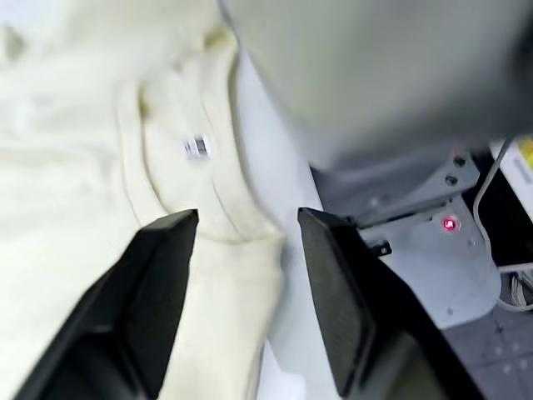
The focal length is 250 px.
In camera-relative terms, what left/right, up/down and forward/back movement carries the small white label near x=196, y=147 to the position of the fabric near x=151, y=102? left by 1.5 inches, then up by 1.5 inches, then forward by 0.7 inches
Is the small white label less than 2 inches wide? Yes or no? yes
